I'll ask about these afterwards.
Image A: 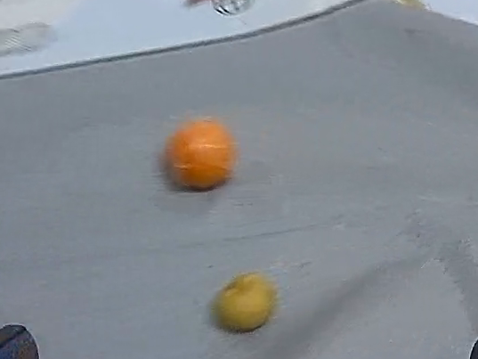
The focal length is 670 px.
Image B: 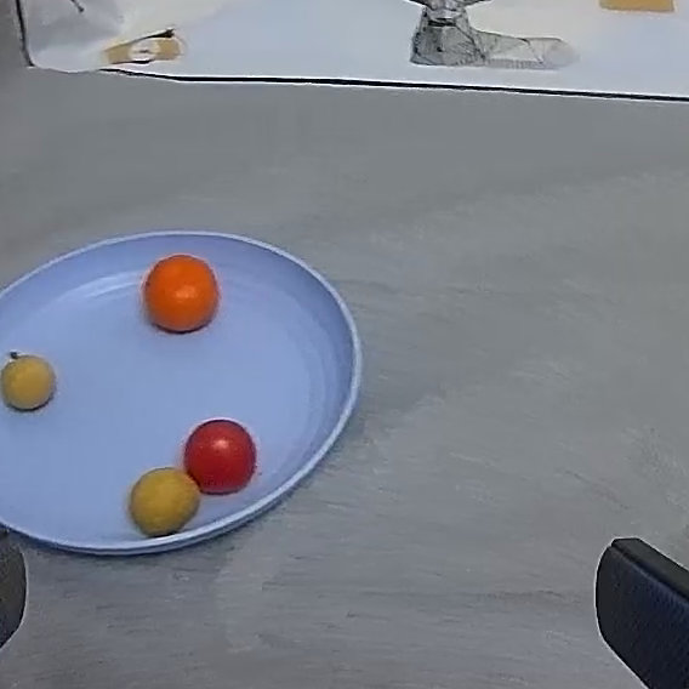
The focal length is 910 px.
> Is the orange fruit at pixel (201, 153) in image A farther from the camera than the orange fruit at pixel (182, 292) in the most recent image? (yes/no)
no
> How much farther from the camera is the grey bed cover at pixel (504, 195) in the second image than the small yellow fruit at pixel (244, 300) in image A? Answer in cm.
22.2
